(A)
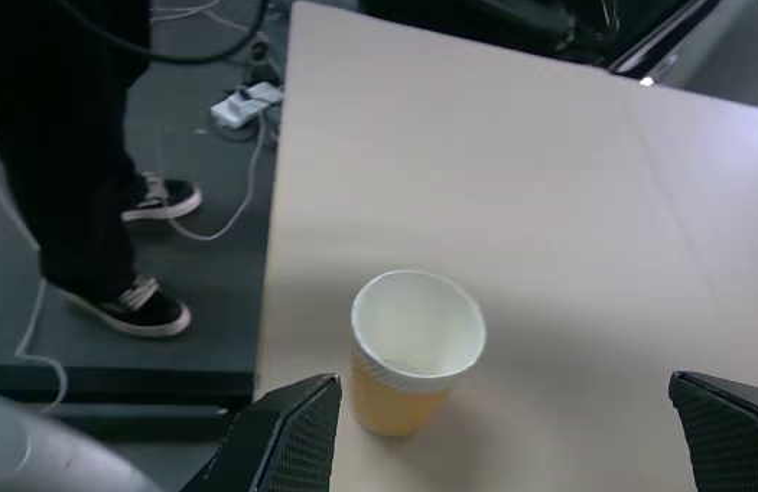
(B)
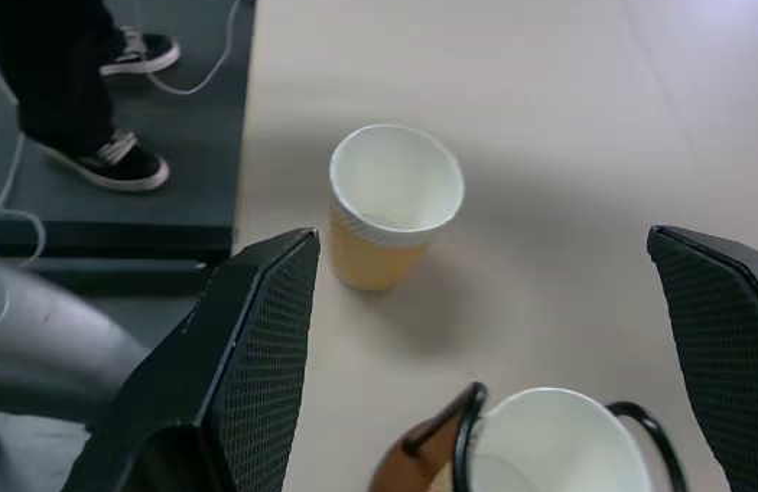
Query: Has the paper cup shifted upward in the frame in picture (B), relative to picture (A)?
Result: yes
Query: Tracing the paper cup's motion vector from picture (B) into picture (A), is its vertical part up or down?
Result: down
